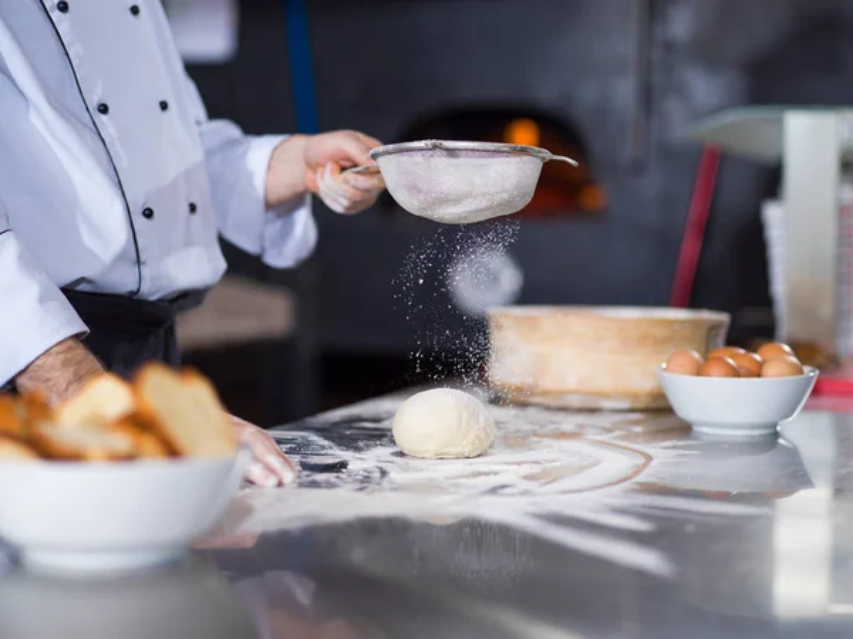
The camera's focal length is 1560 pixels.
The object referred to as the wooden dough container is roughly 0.30 m long.
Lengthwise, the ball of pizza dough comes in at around 0.10 m.
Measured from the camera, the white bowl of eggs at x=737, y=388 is 1.73 m away.
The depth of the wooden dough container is 1.97 m.
